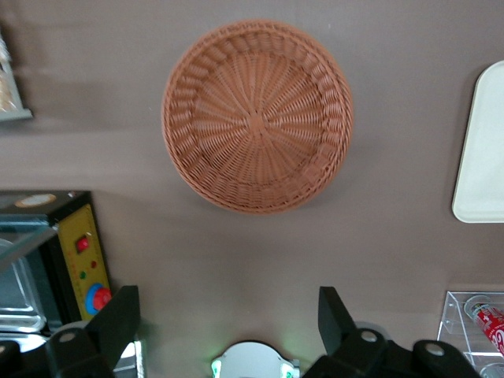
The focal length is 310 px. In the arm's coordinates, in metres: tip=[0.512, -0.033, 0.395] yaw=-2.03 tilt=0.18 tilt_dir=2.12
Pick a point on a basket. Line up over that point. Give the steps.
Basket: pixel (257, 116)
Spot straight below the gripper: (266, 153)
Error right in the picture ~ -0.014 m
Error up in the picture ~ 0.064 m
Picture right, in the arm's axes = (cos(yaw), sin(yaw)) = (cos(-2.03), sin(-2.03)) = (-0.443, -0.896)
Picture up, in the arm's axes = (-sin(yaw), cos(yaw)) = (0.896, -0.443)
Move = error right * picture right + error up * picture up = -0.014 * (-0.443, -0.896) + 0.064 * (0.896, -0.443) = (0.064, -0.016) m
Target = tip + move = (0.512, -0.033) + (0.064, -0.016) = (0.576, -0.049) m
Length of the move = sqrt(0.064**2 + (-0.016)**2) = 0.066 m
Lined up already (within 0.02 m)? 0.066 >= 0.02, so no
